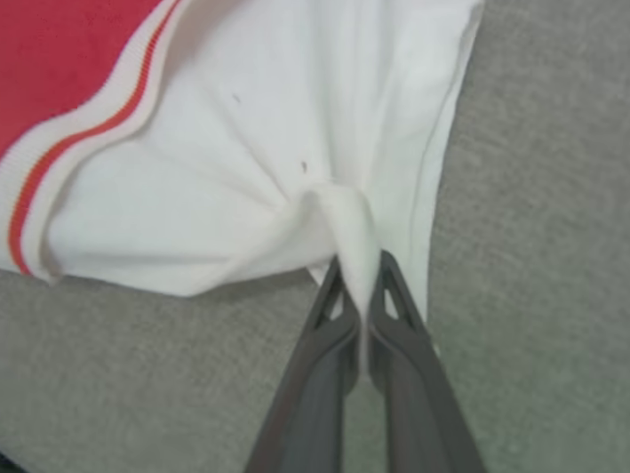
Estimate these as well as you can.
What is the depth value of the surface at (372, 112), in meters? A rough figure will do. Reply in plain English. The surface at (372, 112) appears at a camera distance of 0.14 m.
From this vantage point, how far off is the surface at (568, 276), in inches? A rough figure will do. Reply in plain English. The estimated depth of the surface at (568, 276) from the camera is 5 in.
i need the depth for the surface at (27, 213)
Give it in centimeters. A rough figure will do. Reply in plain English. Relative to the camera, the surface at (27, 213) sits at a depth of 15 cm.
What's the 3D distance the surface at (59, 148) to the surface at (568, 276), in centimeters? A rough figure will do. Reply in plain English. The real-world distance between the surface at (59, 148) and the surface at (568, 276) is approximately 17 cm.
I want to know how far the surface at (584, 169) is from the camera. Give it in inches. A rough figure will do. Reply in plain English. The distance between the lens and the surface at (584, 169) is 5 in.
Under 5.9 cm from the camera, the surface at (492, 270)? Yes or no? No.
